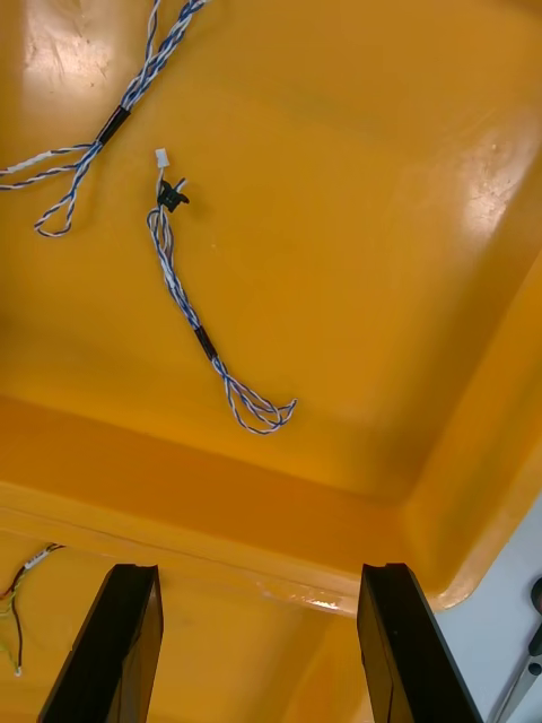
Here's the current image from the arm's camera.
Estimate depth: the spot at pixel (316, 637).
13.5 in
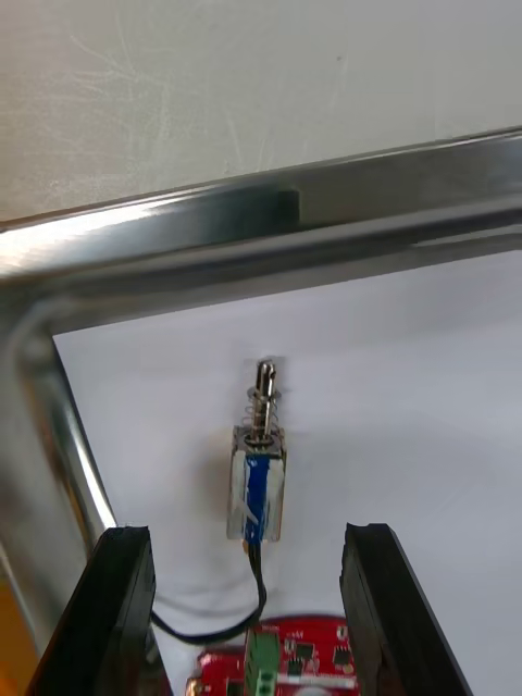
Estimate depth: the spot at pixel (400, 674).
2.6 in
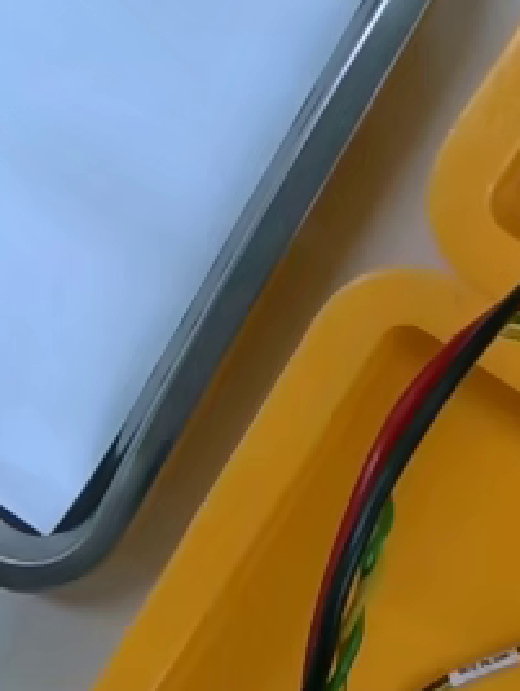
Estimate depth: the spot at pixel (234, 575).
10.7 in
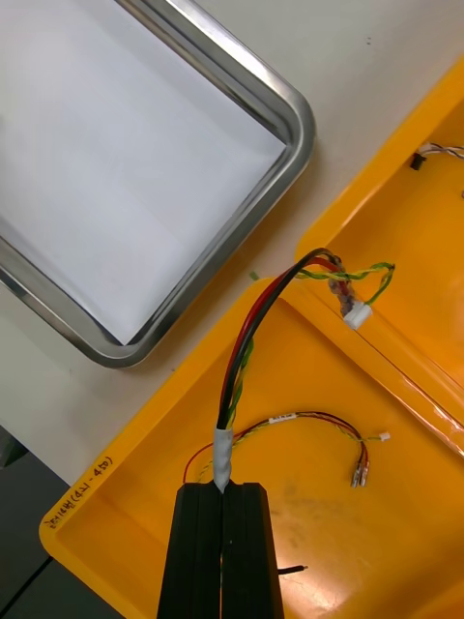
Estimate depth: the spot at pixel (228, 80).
11.3 in
